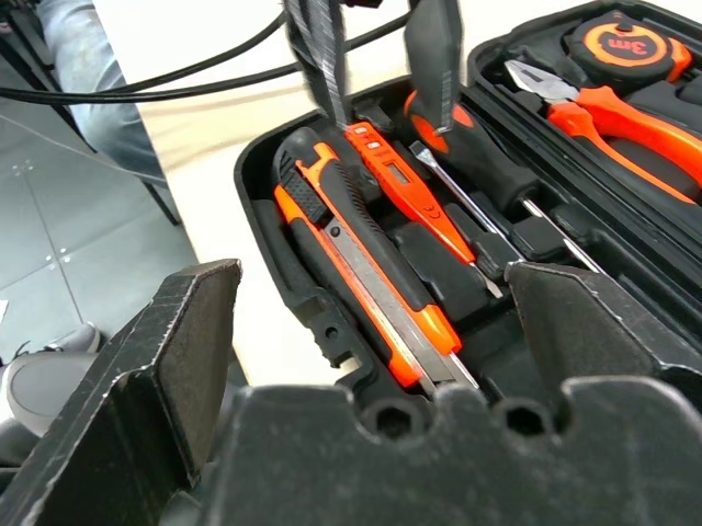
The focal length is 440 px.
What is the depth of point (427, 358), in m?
0.167
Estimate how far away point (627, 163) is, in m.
0.203
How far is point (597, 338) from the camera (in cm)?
7.0
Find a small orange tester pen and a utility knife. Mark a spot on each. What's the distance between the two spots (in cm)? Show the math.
Small orange tester pen: at (402, 192), depth: about 21.2 cm
Utility knife: at (366, 278), depth: about 18.8 cm
Gap in the image plane: about 4.5 cm
Depth gap = 21.2 - 18.8 = 2.4 cm
Straight-line distance = sqrt(gap in the image plane^2 + depth gap^2) = sqrt(4.5^2 + 2.4^2) = 5.1 cm
